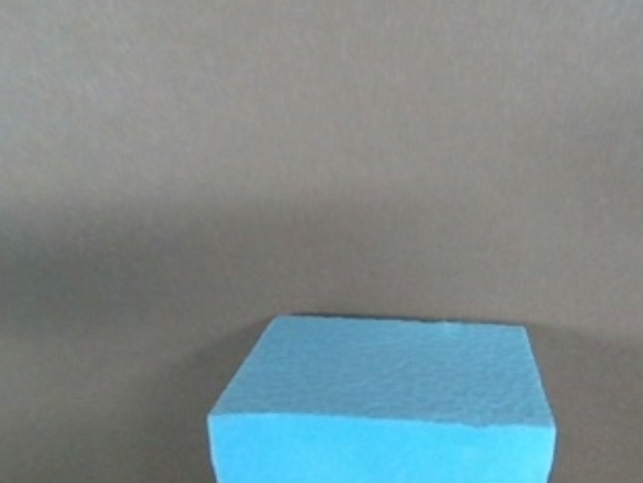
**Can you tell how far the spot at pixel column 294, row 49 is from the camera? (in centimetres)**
Somewhere near 18.1 cm.

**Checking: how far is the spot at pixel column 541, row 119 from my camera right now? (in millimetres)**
177 mm or so.

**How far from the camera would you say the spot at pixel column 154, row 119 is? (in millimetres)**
About 188 mm from the camera.

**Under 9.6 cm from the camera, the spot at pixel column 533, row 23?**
nope

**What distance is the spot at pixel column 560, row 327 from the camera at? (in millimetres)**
I'd say 185 mm.

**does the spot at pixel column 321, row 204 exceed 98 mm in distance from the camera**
yep

